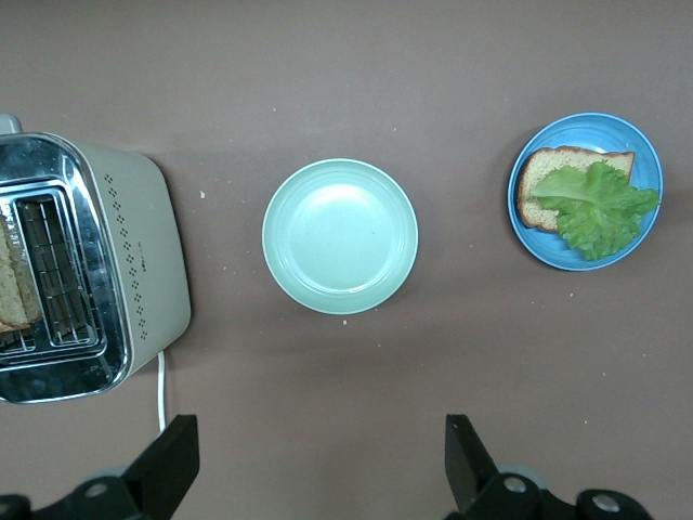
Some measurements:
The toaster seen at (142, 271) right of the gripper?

No

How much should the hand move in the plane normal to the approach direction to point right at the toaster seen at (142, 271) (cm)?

Shift 20.6 cm left and 3.1 cm up.

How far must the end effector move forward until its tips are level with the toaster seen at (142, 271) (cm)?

I'd say 27.4 cm.

